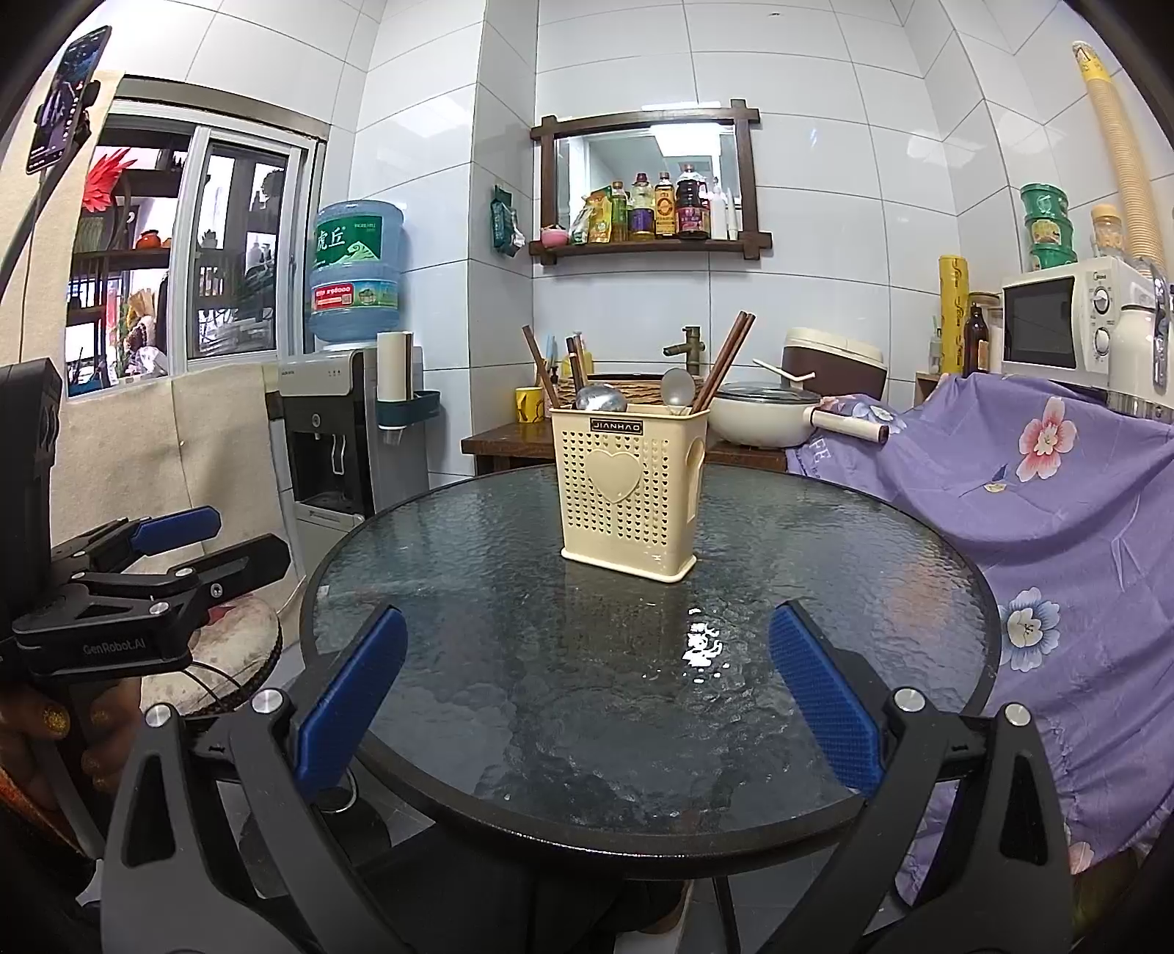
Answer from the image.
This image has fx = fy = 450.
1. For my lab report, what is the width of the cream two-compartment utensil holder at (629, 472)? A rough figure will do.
14 centimetres
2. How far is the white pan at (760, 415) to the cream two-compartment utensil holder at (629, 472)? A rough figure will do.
63 centimetres
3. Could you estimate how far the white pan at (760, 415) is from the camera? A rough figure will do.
92 centimetres
